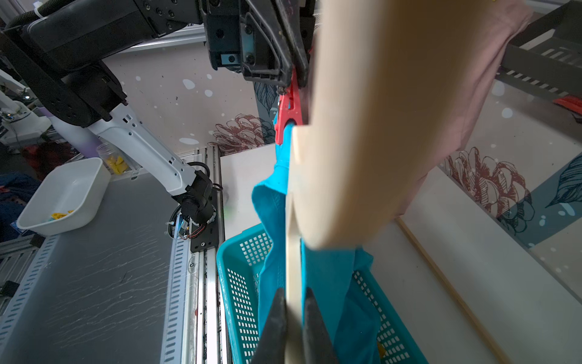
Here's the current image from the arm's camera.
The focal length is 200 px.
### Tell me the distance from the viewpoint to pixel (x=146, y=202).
Roughly 659 mm

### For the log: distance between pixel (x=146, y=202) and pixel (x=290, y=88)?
Roughly 699 mm

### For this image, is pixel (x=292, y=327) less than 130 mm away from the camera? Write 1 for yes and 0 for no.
1

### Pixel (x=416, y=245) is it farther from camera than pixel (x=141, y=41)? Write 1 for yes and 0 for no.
1

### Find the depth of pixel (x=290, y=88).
Roughly 157 mm

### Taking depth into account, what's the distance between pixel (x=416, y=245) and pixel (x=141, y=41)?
Roughly 645 mm

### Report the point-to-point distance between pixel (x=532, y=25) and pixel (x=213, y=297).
Roughly 788 mm

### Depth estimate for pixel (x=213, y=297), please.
Roughly 473 mm

